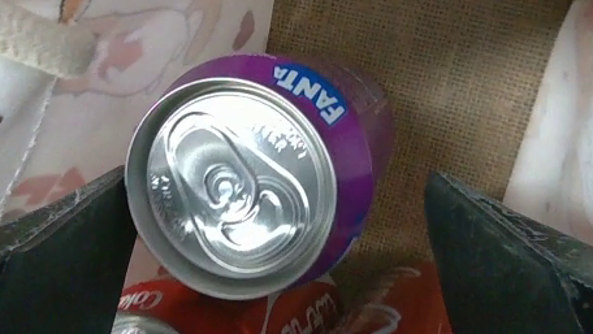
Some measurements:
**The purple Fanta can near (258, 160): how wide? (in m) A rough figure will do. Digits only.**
0.06

